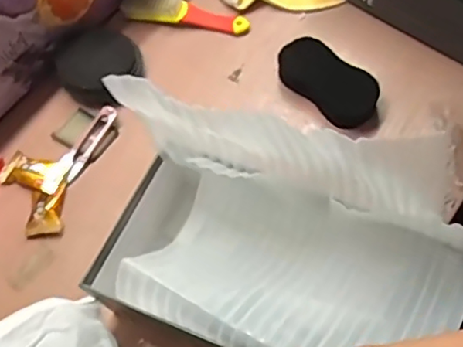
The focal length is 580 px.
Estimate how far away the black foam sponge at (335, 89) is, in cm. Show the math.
Opposite edges: (278, 52), (376, 117)
Actual size ~ 13.6 cm
Size in pixels = sqrt((376 - 278)**2 + (117 - 52)**2) = 118 px
Distance from the camera = focal length * actual size / size in pixels = 580 * 13.6 / 118 = 66.8 cm
